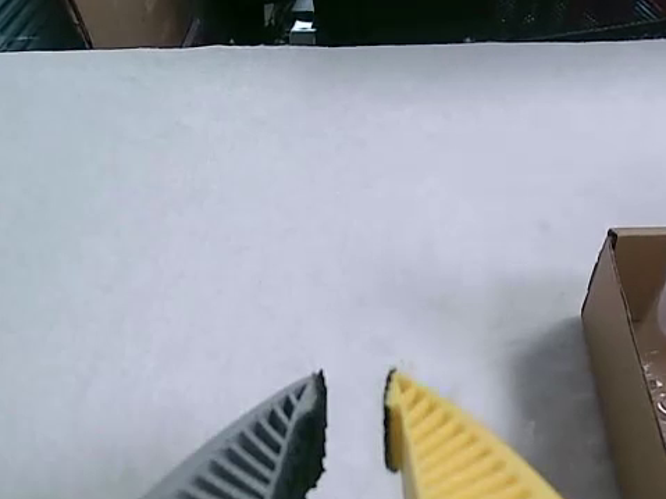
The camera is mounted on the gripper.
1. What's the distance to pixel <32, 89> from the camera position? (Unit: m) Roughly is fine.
0.44m
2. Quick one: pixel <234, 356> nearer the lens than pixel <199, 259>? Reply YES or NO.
YES
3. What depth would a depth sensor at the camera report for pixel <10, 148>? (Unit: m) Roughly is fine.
0.40m
